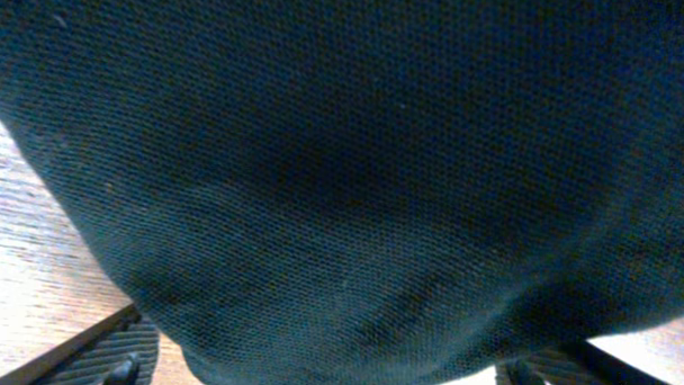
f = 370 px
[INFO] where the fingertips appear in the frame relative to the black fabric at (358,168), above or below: below
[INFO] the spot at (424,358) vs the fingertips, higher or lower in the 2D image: lower
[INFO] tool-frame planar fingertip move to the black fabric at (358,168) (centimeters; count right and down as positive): [1, -5]
